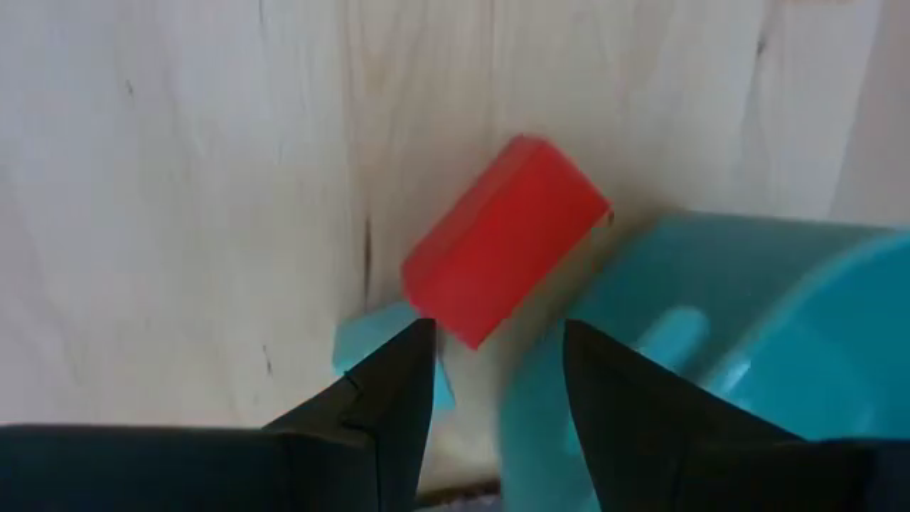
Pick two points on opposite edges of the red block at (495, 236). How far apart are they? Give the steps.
True size ≈ 4.0 cm
Endpoints: (458, 199), (541, 281)
Size in pixels = √((541 - 458)² + (281 - 199)²) = 117 px
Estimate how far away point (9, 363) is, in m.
0.149
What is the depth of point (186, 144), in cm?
14.0
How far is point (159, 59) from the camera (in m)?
0.132
